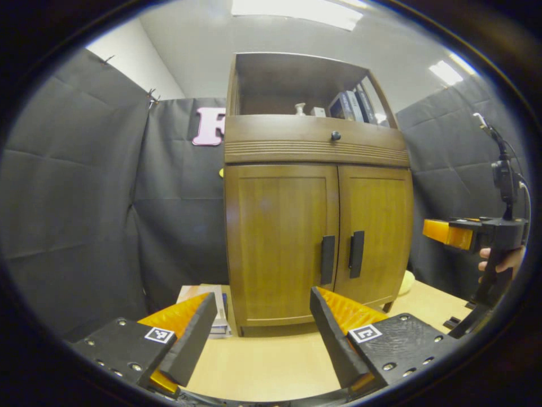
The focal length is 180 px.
Of the surface at (139,90) and the surface at (351,142), which one is farther from the camera? Reply in plain English. -> The surface at (139,90) is farther.
What depth does the camera see the surface at (337,178) at (mm)? A rough figure will do. Reply in plain English. -> Its depth is about 456 mm.
what is distance of the surface at (205,171) to the camera
Measure in mm. A rough figure will do. Reply in plain English. -> Looks like 944 mm.
Could you estimate how far the surface at (198,246) is from the camera (mm)? A rough figure will do. Reply in plain English. -> 872 mm or so.
Can you tell if the surface at (167,100) is more than 2000 mm away from the camera? Write 1 for yes and 0 for no. -> 0
Estimate the distance from the camera to the surface at (187,137). Measure in mm. A rough figure will do. Reply in plain English. -> I'd estimate 940 mm.
Find the distance between the surface at (187,137) and the surface at (337,178). Measure in mm. A rough figure will do. Reply in plain English. -> That's roughly 913 mm.
